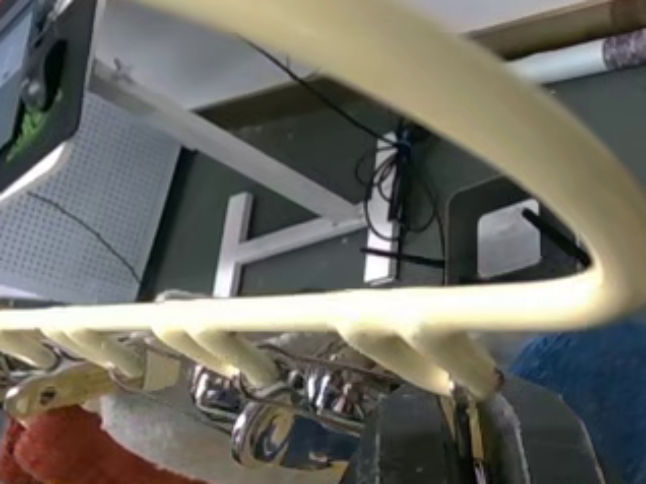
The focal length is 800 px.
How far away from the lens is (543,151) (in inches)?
2.39

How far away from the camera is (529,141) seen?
6.0 cm

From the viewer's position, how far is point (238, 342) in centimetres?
10.0

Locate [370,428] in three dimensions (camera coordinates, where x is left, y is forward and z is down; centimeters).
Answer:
(-0.5, 7.7, 1.8)

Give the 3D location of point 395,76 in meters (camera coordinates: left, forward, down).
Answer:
(-0.005, 0.058, -0.012)

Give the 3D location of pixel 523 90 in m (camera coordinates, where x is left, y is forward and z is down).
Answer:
(-0.015, 0.060, -0.011)

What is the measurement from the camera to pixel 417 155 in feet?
4.738

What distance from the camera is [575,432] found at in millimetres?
75

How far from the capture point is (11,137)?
45.30 inches

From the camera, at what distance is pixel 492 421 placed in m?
0.081

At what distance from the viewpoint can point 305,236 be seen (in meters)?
1.574

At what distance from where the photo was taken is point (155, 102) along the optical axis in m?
1.205
